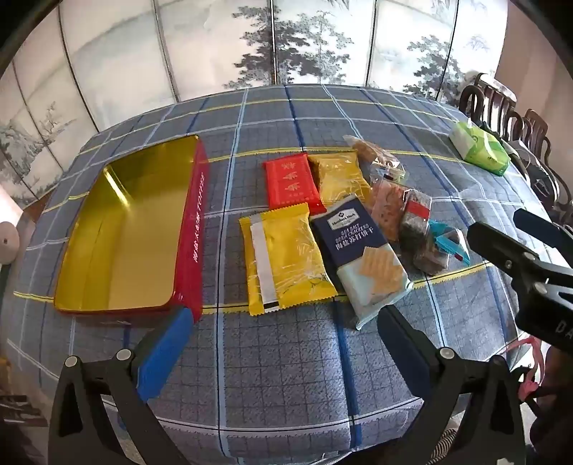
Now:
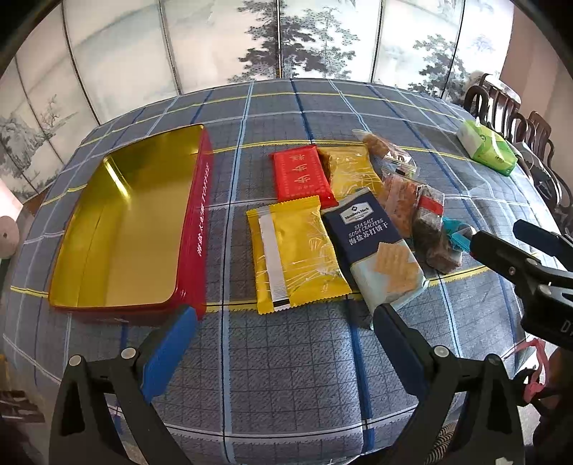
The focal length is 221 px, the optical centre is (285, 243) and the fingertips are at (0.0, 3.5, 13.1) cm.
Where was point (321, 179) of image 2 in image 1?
[310, 186]
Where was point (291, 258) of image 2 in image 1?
[281, 263]
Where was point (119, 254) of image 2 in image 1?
[120, 260]
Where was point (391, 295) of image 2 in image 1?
[376, 297]
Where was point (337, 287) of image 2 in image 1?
[323, 290]
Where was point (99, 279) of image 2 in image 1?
[102, 284]
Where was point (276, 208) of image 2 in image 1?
[267, 216]
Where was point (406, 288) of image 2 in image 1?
[391, 290]
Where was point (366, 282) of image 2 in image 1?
[352, 285]
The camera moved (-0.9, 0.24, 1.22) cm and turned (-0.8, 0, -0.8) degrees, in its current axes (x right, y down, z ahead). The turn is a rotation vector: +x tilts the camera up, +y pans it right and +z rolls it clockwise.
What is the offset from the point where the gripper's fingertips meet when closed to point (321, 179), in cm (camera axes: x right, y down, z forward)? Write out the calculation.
Match in image 1: (310, 186)
Lens distortion: small
With the camera's turn undone = (310, 186) rotated by (0.8, 0, 0.8) degrees = (311, 183)
Disparity in x = 311 − 321 = -10 px
Pixels from centre = 311 − 285 = 26 px
Depth = (focal length × move right − pixels from centre × move ahead) / disparity = (221 × (-0.9) − 26 × 1.22) / (-10) = (-198.9 − 31.72) / (-10) = -230.62 / (-10) = 23.1 cm
Right of the camera ≈ 3.9 cm
Down from the camera ≈ -7.0 cm
From the fingertips = (right, down, depth) − fingertips = (3.9, -7.0, 23.1) − (0.0, 3.5, 13.1) = (3.9, -10.5, 10.0) cm
If I closed now, would that point be between the fingertips? no
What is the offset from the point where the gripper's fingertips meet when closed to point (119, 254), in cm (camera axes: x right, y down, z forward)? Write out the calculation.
Match in image 1: (120, 260)
Lens distortion: too large to triangulate
Depth by eye ≈ 20.3 cm
Right of the camera ≈ -19.3 cm
Down from the camera ≈ 1.3 cm
From the fingertips = (right, down, depth) − fingertips = (-19.3, 1.3, 20.3) − (0.0, 3.5, 13.1) = (-19.3, -2.2, 7.2) cm
If I closed now, would that point be between the fingertips? no
